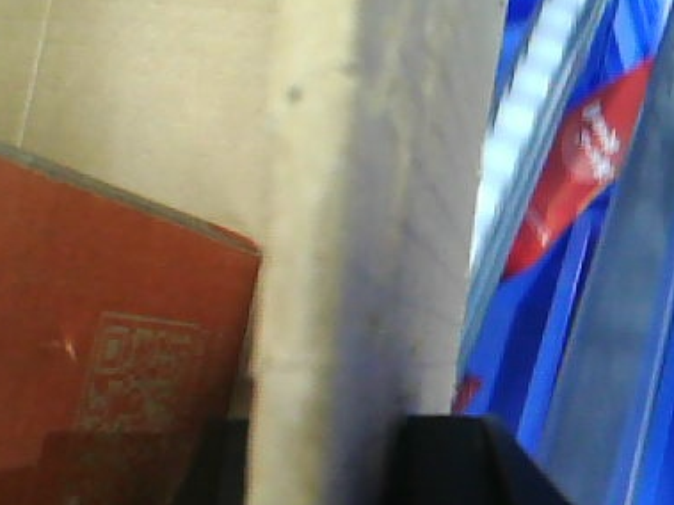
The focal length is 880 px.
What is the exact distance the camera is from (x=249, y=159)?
10.59 inches

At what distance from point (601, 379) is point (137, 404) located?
25.3cm

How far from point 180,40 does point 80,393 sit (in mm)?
164

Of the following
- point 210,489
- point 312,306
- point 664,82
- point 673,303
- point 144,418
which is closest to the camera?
point 312,306

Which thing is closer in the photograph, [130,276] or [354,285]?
[354,285]

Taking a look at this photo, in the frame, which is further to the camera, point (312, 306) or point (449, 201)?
point (449, 201)

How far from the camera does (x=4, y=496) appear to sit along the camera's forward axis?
13.9 cm

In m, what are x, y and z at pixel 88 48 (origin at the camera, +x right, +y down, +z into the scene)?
(-0.083, -0.068, 0.293)

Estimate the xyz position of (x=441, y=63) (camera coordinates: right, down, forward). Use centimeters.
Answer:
(1.3, -2.4, 11.2)

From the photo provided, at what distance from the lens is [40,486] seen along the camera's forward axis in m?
0.146

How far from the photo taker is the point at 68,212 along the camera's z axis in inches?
5.26

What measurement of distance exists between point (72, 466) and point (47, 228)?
0.046 m

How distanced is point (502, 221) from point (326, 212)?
0.422m

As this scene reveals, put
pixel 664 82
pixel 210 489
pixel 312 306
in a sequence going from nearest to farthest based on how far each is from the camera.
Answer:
pixel 312 306, pixel 210 489, pixel 664 82

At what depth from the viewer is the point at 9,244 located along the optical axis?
125 mm

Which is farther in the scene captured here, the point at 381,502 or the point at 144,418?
the point at 144,418

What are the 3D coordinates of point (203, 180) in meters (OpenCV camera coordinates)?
(-0.041, -0.022, 0.272)

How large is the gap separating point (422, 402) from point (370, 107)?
5.7 centimetres

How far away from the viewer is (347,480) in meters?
0.081

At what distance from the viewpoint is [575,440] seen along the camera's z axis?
35.4 cm

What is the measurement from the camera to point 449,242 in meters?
0.136

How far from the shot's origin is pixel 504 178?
499 mm

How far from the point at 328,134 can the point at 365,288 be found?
0.017 meters
